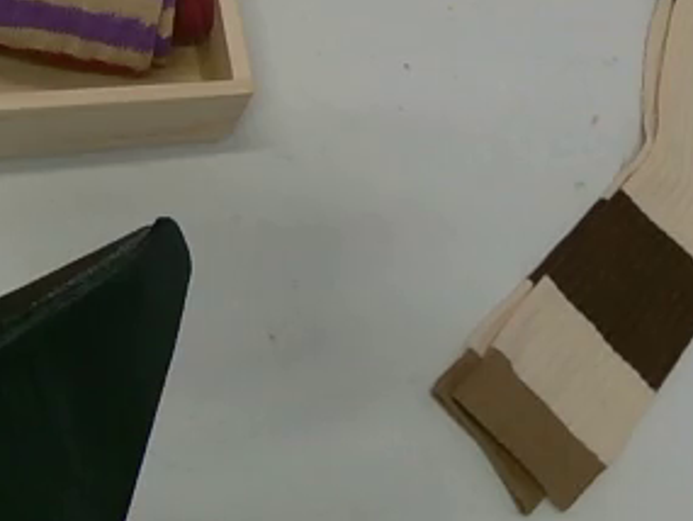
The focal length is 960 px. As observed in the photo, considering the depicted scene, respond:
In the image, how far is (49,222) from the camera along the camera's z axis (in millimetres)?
378

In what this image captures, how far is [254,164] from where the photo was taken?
40.8 cm

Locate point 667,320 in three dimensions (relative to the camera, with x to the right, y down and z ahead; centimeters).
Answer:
(15.5, 3.0, 45.2)

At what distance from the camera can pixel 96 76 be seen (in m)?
0.383

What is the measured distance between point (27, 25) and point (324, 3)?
141mm

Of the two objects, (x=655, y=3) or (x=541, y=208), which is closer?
(x=541, y=208)

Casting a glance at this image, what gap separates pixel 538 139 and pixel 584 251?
59 millimetres

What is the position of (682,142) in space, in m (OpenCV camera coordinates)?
(0.177, -0.061, 0.483)

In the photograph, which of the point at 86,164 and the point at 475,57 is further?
the point at 475,57

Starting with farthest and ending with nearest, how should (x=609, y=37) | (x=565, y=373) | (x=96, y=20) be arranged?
1. (x=609, y=37)
2. (x=565, y=373)
3. (x=96, y=20)

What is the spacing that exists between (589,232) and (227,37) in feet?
0.647

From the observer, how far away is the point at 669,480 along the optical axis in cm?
43.5

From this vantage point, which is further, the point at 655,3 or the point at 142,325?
the point at 655,3

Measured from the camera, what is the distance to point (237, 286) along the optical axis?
0.395m

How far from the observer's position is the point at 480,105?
0.451m

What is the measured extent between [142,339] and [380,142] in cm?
29.9

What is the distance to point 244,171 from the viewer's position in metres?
0.406

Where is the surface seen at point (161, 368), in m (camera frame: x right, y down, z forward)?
(-0.027, 0.016, 0.150)

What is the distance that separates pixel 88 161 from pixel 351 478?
0.161 meters

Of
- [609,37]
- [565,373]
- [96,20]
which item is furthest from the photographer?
[609,37]

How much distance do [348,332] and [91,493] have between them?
27.9cm

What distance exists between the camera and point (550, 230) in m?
0.447

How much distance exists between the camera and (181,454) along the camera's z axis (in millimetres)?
374
